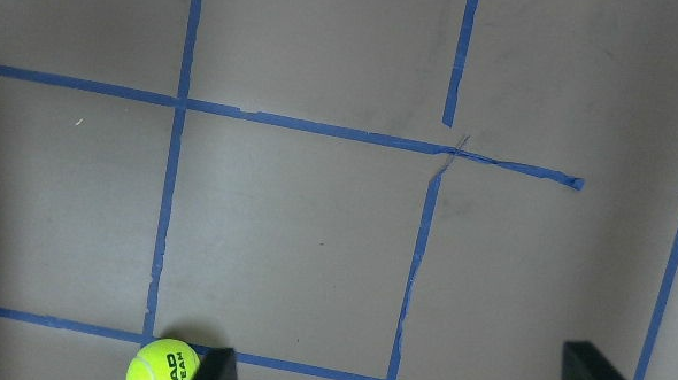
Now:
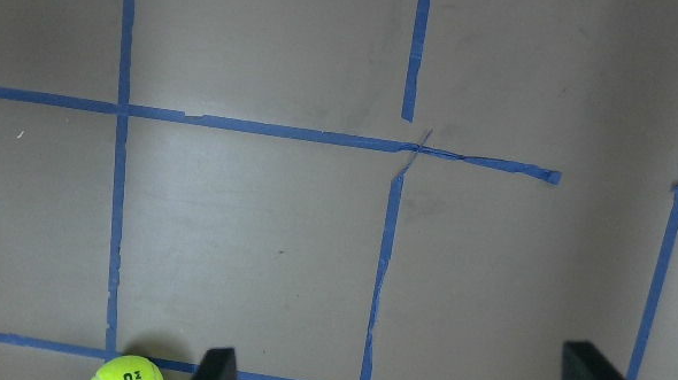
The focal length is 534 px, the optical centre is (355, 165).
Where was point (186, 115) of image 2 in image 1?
[241, 111]
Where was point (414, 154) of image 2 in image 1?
[451, 157]
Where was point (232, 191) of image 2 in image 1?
[279, 184]
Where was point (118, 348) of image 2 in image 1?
[155, 332]
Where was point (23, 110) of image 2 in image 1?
[84, 99]
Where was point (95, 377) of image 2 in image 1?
[137, 357]
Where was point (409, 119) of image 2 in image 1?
[449, 125]
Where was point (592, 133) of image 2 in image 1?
[613, 145]
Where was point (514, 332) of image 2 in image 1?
[534, 328]
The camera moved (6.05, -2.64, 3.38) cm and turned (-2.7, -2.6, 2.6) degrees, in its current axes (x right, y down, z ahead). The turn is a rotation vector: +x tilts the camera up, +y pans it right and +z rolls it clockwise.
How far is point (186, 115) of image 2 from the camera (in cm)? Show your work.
In image 1: (241, 111)
Lens distortion: small
Corrected for the turn = (241, 111) rotated by (2.7, 2.6, -2.6) degrees = (263, 91)
Parallax in x = 263 - 186 = 77 px
Pixels from centre = 263 - 355 = -92 px
Depth = (focal length * move right - pixels from centre * move ahead) / parallax = (534 * 6.05 - (-92) * 3.38) / 77 = (3230.7 - (-310.96)) / 77 = 3541.66 / 77 = 46.0 cm
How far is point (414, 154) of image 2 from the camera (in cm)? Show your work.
In image 1: (451, 157)
Lens distortion: small
Corrected for the turn = (451, 157) rotated by (2.7, 2.6, -2.6) degrees = (475, 127)
Parallax in x = 475 - 414 = 61 px
Pixels from centre = 475 - 355 = 120 px
Depth = (focal length * move right - pixels from centre * move ahead) / parallax = (534 * 6.05 - 120 * 3.38) / 61 = (3230.7 - 405.6) / 61 = 2825.1 / 61 = 46.3 cm
